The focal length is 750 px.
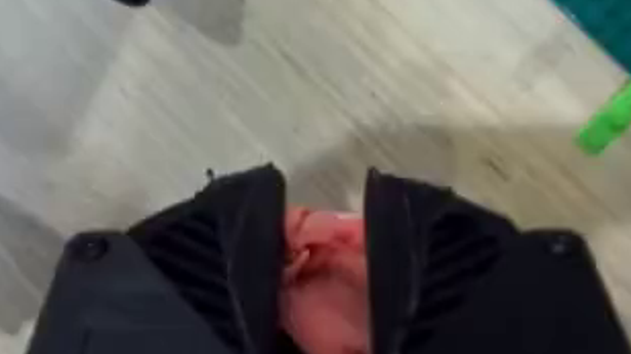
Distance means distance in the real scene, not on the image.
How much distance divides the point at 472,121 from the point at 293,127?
64mm

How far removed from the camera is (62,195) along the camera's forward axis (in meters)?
0.284

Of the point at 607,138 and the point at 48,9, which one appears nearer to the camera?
the point at 607,138

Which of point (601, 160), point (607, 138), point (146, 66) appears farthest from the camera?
point (146, 66)

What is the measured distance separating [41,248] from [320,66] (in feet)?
0.411

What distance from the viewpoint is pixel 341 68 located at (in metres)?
0.270

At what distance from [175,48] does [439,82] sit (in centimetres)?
9.9

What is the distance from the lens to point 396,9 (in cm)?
26.8

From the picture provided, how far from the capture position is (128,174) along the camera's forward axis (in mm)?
281

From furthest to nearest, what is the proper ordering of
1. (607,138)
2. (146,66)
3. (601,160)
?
(146,66)
(601,160)
(607,138)

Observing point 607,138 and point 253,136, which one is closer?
point 607,138

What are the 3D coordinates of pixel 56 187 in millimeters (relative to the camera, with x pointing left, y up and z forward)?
(98, -4, 284)

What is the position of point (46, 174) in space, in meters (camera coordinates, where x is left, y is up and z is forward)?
(0.102, 0.001, 0.285)

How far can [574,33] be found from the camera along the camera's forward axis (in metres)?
0.259

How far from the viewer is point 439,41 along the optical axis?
266mm

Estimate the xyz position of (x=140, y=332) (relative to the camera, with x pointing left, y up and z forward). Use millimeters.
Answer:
(30, -26, 128)

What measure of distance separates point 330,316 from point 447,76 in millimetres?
108

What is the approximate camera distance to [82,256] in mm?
145

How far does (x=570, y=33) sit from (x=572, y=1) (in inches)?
0.44

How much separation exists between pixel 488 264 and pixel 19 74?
0.700 feet

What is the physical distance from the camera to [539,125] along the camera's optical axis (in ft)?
0.853

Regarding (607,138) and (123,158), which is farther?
(123,158)

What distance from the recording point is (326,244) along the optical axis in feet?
0.674
